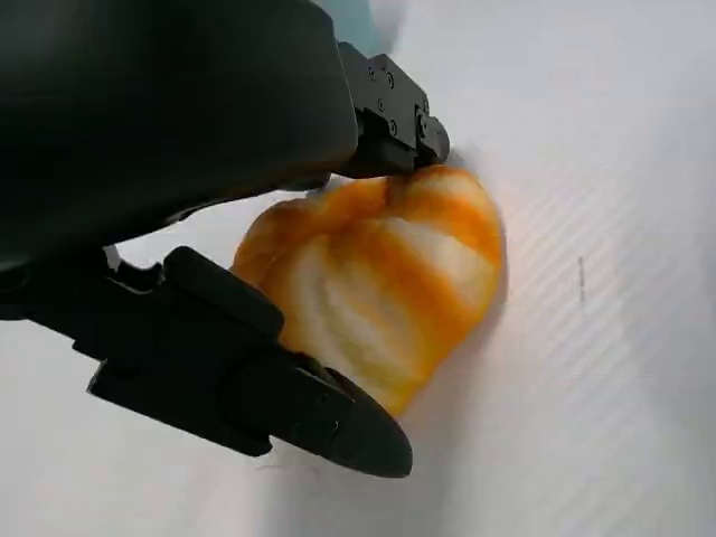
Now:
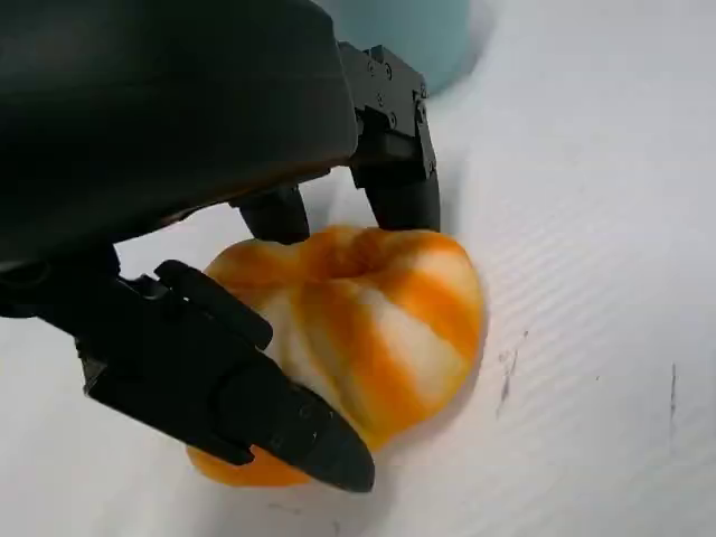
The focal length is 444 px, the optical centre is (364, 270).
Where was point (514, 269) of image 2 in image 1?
hidden
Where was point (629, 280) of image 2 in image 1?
[548, 197]
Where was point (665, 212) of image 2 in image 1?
[572, 130]
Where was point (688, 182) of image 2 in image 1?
[589, 99]
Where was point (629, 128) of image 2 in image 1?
[533, 67]
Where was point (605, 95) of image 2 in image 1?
[509, 45]
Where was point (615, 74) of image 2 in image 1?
[516, 25]
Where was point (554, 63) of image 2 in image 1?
[463, 31]
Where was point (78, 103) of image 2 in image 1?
on the gripper
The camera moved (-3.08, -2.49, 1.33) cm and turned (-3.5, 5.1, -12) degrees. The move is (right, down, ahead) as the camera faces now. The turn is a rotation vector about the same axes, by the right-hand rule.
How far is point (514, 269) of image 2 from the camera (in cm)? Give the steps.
Same point in image 1: hidden, so can't triangulate
Depth ≈ 15.5 cm
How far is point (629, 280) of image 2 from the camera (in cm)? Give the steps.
Same point in image 1: (548, 197)
Lens distortion: small
Corrected for the turn = (548, 197) rotated by (3.5, -5.1, 12) degrees = (518, 207)
Shift in x = 518 - 629 = -111 px
Pixels from centre = 518 - 364 = 154 px
Depth = (focal length × move right - pixels from centre × move ahead) / shift = (444 × (-3.08) - 154 × 1.33) / (-111) = (-1367.52 - 204.82) / (-111) = -1572.34 / (-111) = 14.2 cm
